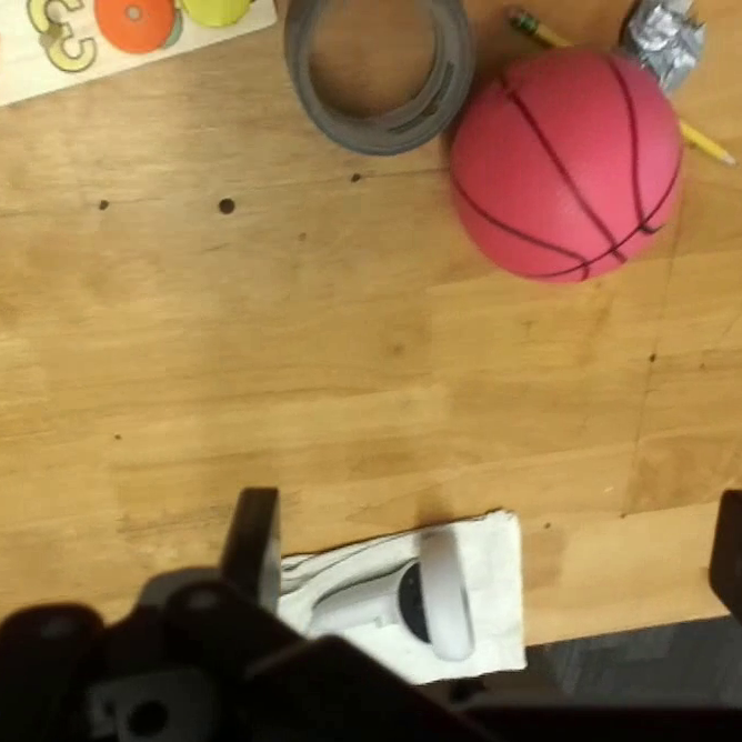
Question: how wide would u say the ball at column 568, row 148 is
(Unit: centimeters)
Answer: 11.1 cm wide.

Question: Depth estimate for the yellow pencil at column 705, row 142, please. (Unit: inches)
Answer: The yellow pencil at column 705, row 142 sits about 19.7 in away.

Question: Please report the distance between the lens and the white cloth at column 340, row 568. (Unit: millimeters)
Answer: Close to 646 mm.

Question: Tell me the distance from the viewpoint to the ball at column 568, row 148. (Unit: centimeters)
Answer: Close to 38.0 cm.

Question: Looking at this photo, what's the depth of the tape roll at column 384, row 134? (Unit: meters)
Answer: Its depth is about 0.434 m.

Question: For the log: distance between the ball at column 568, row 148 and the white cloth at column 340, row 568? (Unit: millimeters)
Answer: The distance is about 381 mm.

